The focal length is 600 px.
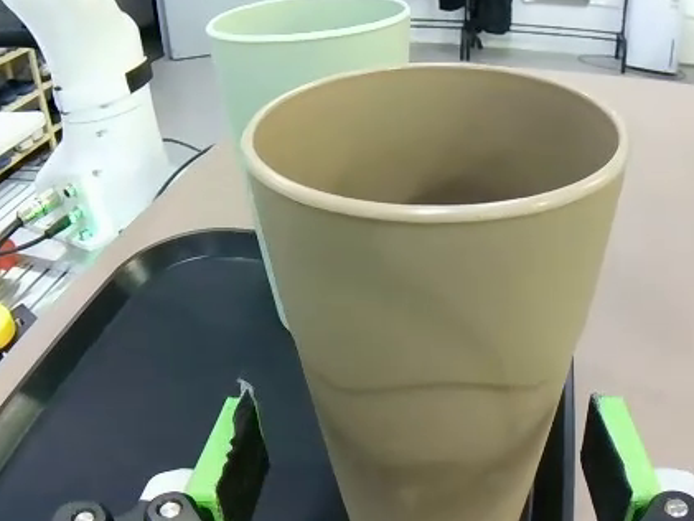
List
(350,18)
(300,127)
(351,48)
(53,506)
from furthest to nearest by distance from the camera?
(350,18), (53,506), (351,48), (300,127)

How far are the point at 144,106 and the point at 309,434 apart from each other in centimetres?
48.7

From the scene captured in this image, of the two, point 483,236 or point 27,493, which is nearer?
point 483,236

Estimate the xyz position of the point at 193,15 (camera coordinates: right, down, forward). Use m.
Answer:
(-1.126, -1.725, 3.934)

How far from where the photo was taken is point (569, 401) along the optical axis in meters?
0.245

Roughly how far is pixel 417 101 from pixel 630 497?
116 mm

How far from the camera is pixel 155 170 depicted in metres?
0.656

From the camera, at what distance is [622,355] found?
0.910 feet

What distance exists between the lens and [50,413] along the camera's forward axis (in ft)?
0.900

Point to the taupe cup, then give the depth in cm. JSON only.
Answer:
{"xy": [432, 322], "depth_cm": 10.8}

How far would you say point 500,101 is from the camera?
6.19 inches

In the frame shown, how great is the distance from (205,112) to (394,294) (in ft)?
10.447

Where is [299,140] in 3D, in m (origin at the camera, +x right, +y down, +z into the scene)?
(-0.013, -0.030, 0.151)

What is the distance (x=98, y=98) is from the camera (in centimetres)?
58.0

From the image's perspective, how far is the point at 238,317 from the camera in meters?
0.326

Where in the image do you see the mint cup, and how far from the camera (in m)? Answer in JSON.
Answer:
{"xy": [310, 43], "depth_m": 0.201}

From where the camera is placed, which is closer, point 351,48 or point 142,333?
point 351,48

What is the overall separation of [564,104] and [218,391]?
0.209 meters

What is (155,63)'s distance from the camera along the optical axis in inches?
161.64
